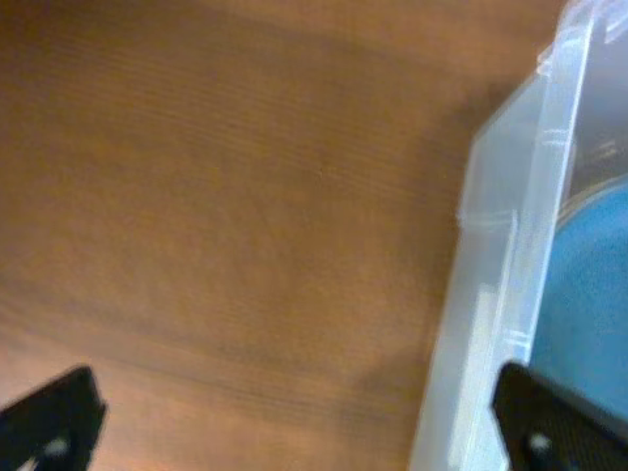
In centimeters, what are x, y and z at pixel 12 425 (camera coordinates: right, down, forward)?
(-4.8, 3.0, 6.6)

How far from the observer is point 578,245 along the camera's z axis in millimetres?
268

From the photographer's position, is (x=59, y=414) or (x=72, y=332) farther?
(x=72, y=332)

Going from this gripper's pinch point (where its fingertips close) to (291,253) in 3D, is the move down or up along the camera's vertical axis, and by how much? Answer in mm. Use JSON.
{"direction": "up", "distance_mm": 22}

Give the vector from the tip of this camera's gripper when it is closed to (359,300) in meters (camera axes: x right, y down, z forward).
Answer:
(0.035, 0.011, 0.204)

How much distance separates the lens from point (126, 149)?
302 millimetres

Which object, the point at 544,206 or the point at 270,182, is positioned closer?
the point at 544,206

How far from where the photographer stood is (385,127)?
0.310m

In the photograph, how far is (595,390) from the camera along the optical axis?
0.275 m

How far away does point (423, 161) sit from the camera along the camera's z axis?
309 millimetres

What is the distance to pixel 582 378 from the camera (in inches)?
10.85

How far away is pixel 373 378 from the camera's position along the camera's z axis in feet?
0.970

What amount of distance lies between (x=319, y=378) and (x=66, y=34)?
12.26 inches

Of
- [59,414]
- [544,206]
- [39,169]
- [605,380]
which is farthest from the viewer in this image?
[39,169]

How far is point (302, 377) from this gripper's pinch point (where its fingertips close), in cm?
20.9

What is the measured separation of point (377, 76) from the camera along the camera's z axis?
312 mm

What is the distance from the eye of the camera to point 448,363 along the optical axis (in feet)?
0.977

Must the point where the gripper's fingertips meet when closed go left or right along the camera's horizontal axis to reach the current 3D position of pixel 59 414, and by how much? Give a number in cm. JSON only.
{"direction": "left", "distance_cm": 4.4}

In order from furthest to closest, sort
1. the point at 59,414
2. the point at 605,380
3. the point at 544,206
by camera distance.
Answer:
the point at 605,380 > the point at 544,206 > the point at 59,414

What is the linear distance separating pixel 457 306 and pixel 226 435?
0.183 m

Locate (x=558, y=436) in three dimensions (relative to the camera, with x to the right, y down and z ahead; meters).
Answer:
(0.043, 0.035, 0.075)

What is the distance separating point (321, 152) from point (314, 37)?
0.087m

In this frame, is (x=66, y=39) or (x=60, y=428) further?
(x=66, y=39)

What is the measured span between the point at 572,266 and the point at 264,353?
210 mm

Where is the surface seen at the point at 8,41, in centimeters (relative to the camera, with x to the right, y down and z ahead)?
(-22.6, -14.4, 30.6)

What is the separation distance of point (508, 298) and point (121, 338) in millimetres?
249

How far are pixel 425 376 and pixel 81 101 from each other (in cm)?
31.6
